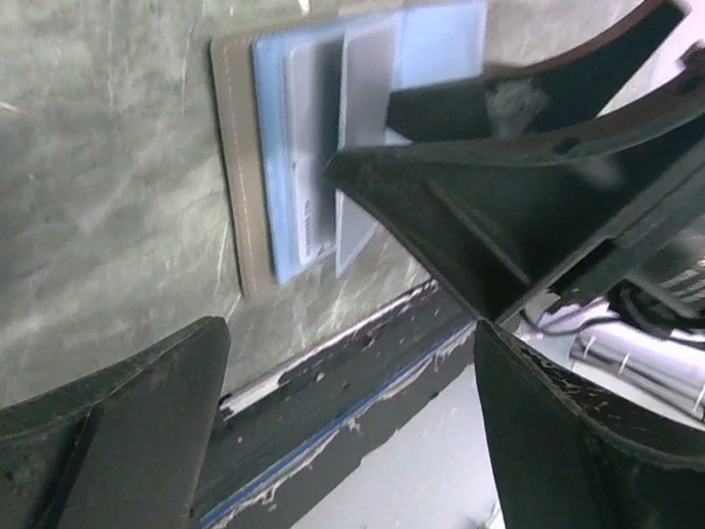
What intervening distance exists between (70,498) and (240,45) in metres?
0.143

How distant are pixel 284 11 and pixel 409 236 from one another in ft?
0.290

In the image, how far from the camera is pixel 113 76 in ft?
0.486

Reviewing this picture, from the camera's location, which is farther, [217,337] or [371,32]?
[371,32]

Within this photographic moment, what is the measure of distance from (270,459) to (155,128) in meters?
0.182

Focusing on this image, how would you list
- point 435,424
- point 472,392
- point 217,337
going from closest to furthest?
point 217,337 → point 435,424 → point 472,392

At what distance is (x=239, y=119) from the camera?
18.4 centimetres

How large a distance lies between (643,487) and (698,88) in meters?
0.105

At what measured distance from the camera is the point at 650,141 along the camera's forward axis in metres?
0.143

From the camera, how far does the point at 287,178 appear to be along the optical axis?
0.666 ft

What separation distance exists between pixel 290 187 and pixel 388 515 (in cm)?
33.8

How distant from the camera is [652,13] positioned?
185 mm

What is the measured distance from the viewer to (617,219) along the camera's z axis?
147 millimetres

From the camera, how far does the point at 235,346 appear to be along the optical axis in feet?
0.745

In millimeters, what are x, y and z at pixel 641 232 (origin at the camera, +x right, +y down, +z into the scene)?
(81, -9, 147)

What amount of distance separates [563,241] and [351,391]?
188 mm

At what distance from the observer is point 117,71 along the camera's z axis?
14.9 cm

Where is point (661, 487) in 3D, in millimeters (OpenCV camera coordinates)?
(37, 27, 62)

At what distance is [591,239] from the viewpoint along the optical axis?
0.152 meters

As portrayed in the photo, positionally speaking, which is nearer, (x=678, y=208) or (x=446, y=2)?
(x=678, y=208)

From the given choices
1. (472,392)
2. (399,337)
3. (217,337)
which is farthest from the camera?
(472,392)

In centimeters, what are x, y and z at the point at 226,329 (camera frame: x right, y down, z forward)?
(-3.6, 1.9, 15.6)

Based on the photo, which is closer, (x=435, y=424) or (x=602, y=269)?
(x=602, y=269)
